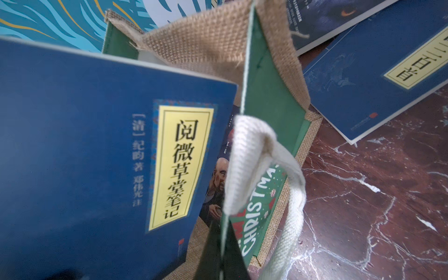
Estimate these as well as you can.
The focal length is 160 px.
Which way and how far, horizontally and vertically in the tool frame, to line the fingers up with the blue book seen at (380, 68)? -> 8.1 inches right; 2.8 inches up
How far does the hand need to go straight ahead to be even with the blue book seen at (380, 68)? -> 6.2 inches
